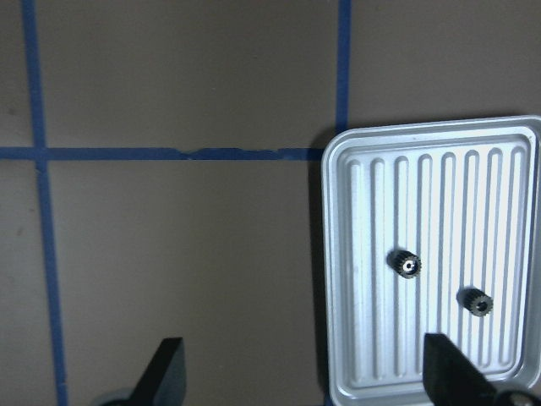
Of pixel (x=384, y=52) and pixel (x=351, y=360), nearest the camera position is pixel (x=384, y=52).
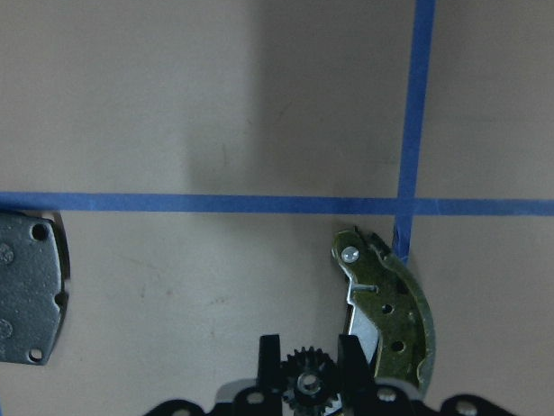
Of pixel (x=211, y=215) and pixel (x=249, y=405), nearest the camera position is pixel (x=249, y=405).
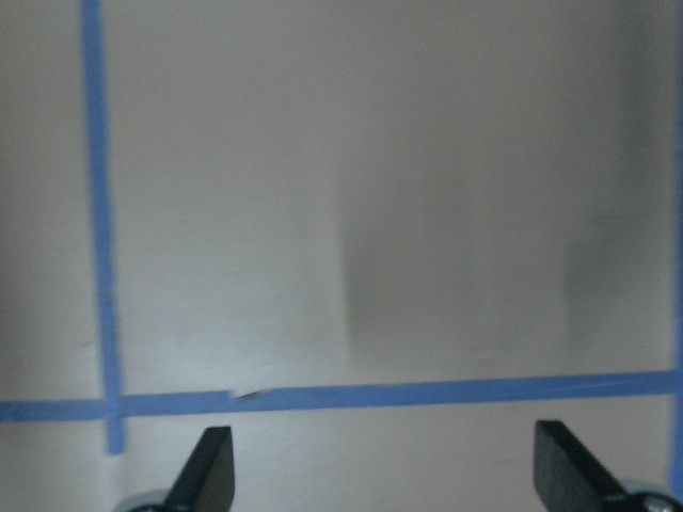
Of pixel (x=428, y=332) and pixel (x=537, y=484), nearest the camera position is pixel (x=537, y=484).
